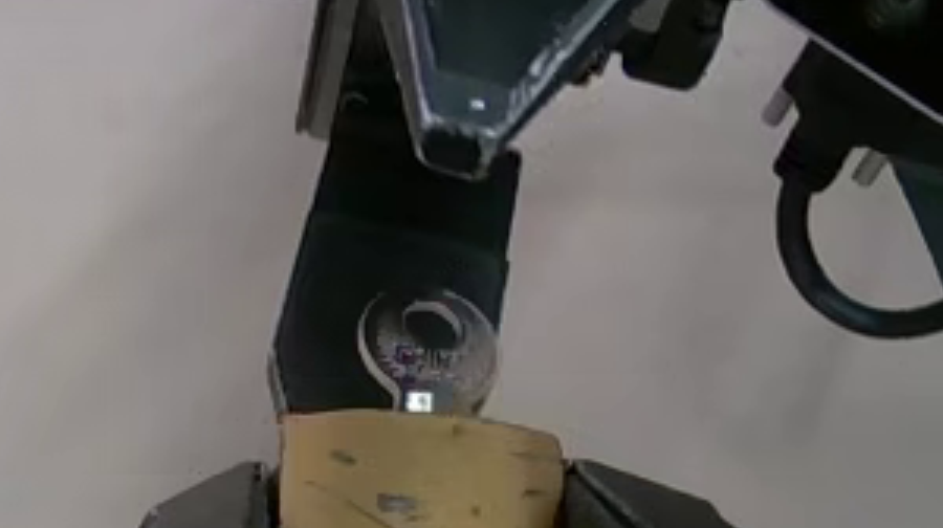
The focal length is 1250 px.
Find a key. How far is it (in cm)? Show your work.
Pixel: (422, 344)
Edges: (359, 352), (495, 352)
Apparent size = 495 - 359 = 136 px
Actual size ≈ 1.2 cm
Distance from the camera = focal length * actual size / apparent size = 1250 * 1.2 / 136 = 11.0 cm
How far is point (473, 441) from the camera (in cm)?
9.6
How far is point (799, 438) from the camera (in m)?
0.261
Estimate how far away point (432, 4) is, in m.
0.085
